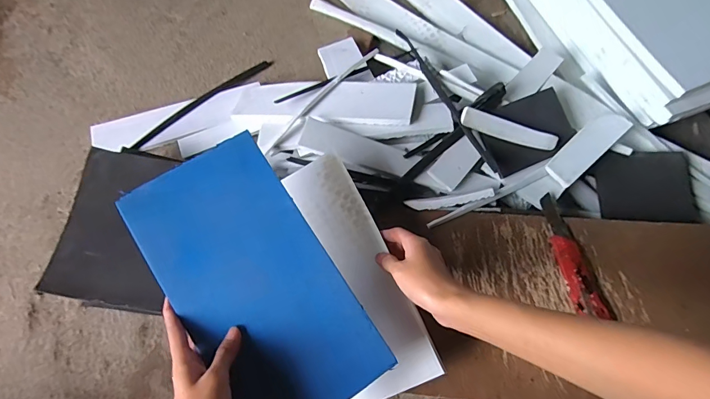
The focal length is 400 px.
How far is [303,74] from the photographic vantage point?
26.91 inches

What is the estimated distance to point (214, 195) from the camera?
0.408 m

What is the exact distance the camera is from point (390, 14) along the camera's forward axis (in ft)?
2.365

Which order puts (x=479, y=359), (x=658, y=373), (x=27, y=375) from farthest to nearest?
(x=27, y=375)
(x=479, y=359)
(x=658, y=373)

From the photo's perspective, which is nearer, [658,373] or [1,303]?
[658,373]

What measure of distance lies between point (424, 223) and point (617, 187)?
0.285 metres

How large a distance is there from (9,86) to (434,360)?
84.6 cm

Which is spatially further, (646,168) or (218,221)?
(646,168)

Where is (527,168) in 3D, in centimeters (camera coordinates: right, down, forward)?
(23.7, -4.3, 55.7)

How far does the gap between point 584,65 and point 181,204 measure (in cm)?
63.0

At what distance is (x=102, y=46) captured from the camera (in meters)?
0.731

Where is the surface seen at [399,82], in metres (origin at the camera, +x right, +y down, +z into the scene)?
(0.067, -0.178, 0.612)

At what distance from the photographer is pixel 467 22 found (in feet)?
2.299

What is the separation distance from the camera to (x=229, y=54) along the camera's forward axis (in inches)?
28.36

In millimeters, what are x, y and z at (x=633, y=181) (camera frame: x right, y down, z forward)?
(386, -24, 566)

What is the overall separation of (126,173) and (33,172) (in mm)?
218

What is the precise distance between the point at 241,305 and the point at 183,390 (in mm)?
87

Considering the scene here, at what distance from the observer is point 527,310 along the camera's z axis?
325mm

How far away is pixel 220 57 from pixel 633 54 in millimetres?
639

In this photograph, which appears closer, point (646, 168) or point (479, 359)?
point (479, 359)

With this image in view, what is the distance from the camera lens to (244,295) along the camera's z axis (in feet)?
1.266

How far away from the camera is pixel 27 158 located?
2.154ft

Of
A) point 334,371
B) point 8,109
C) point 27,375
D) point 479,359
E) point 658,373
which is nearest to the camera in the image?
point 658,373
